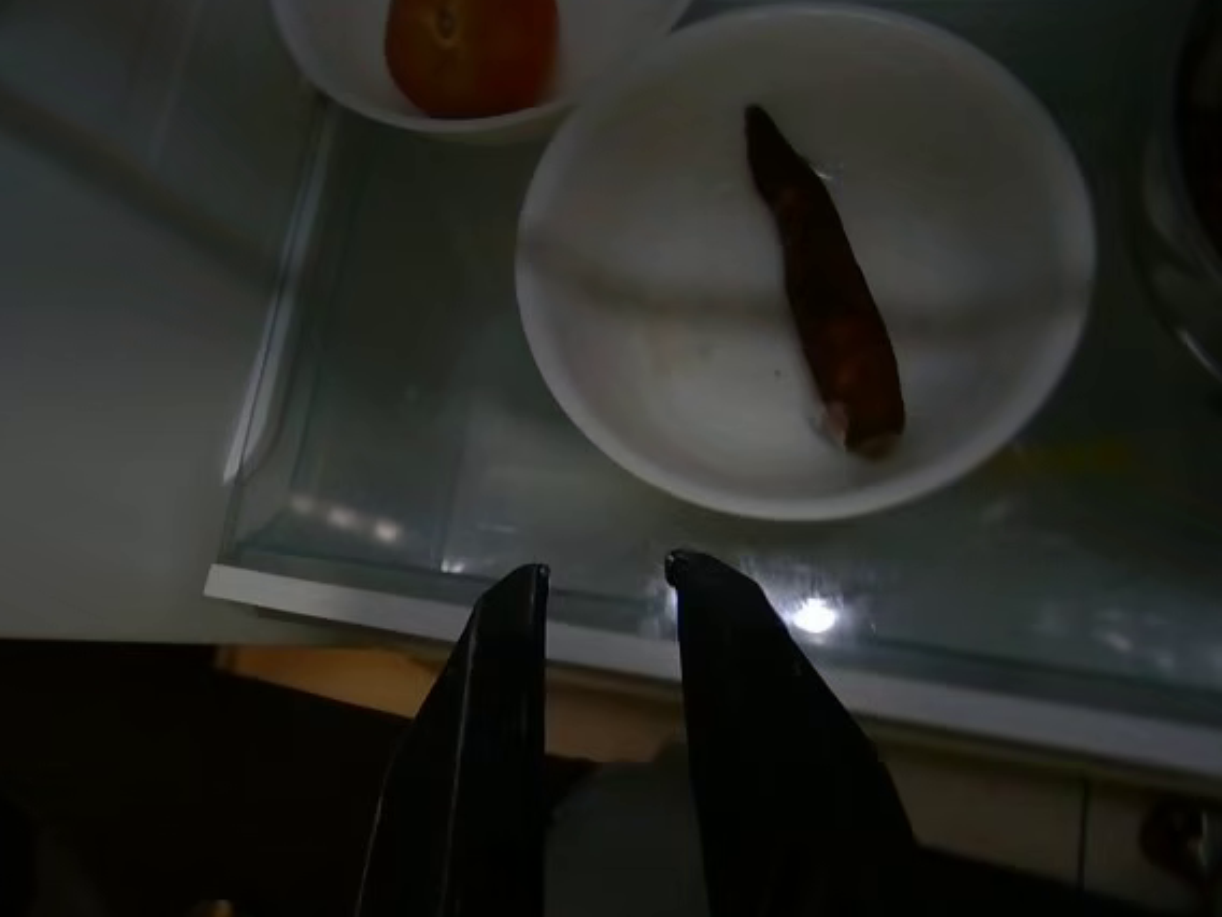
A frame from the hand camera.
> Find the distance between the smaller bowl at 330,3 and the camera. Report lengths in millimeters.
309mm
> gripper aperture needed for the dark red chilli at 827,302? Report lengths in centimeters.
2.2cm
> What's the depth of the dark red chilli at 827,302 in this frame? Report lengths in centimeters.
26.1cm
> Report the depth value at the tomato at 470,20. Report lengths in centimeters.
28.2cm
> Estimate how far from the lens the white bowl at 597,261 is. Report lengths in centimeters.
27.9cm
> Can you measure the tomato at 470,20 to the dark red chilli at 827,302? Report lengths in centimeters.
14.6cm
